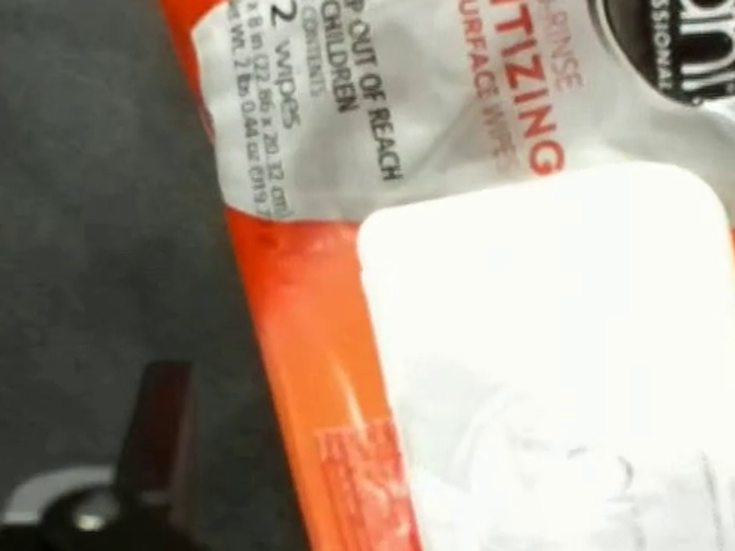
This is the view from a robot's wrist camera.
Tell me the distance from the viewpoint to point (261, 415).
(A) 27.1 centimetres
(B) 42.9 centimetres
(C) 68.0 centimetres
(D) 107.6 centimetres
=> A
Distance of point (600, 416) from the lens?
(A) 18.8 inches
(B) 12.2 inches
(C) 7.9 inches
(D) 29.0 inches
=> C
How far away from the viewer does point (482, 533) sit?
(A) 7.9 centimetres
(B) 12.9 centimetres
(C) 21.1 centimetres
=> C
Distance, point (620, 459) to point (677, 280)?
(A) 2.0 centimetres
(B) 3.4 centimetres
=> B
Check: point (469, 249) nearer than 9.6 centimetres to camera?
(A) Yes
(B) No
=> B
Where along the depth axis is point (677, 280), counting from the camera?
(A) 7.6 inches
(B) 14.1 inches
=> A
